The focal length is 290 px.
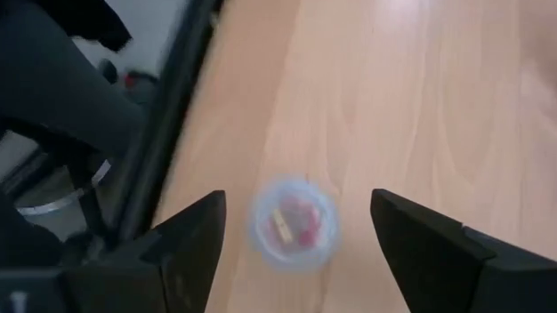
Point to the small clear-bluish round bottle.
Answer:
(294,220)

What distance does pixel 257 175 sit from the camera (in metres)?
0.17

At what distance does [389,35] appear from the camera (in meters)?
0.19

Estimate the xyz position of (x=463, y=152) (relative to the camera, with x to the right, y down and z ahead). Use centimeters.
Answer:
(10.6, -0.2, 16.6)

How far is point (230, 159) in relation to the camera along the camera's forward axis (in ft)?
0.56

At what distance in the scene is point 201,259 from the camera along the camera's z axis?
79mm

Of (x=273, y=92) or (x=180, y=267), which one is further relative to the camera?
(x=273, y=92)

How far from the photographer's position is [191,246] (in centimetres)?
7.1

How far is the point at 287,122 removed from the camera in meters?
0.17

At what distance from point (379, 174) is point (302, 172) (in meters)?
0.04

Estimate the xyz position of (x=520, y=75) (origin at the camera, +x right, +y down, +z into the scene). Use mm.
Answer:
(150, -51, 178)

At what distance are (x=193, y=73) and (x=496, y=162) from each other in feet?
0.62

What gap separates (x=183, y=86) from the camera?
7.15 inches

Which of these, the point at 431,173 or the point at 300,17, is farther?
the point at 300,17

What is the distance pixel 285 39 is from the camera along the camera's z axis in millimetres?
193

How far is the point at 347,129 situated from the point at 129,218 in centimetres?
13.4

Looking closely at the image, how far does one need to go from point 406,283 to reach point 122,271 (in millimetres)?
77
